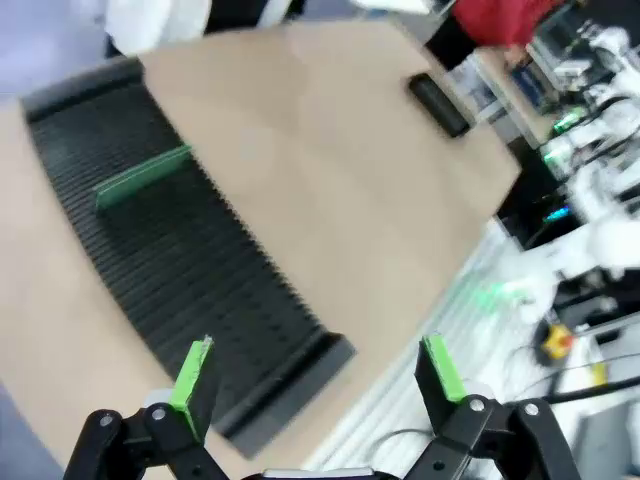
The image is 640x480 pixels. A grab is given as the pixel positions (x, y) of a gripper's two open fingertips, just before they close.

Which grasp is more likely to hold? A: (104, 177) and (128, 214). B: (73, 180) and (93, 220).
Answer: A

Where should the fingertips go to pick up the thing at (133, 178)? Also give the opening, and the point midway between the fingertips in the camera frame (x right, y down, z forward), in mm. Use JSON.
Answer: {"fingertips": [[133, 166], [155, 195]], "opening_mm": 45, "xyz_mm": [-192, -70, 360]}

